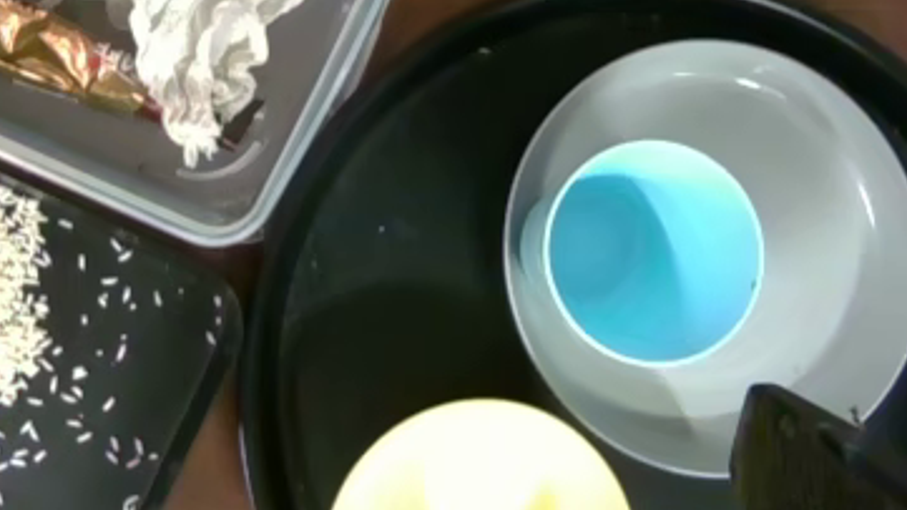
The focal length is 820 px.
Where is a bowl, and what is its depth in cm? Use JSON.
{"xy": [709, 94], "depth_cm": 37.7}
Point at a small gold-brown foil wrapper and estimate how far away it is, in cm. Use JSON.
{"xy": [6, 33], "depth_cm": 33.9}
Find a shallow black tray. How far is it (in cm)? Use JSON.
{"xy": [380, 322], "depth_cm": 36.1}
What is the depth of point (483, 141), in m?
0.37
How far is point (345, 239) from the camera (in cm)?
36.4
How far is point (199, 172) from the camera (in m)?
0.36
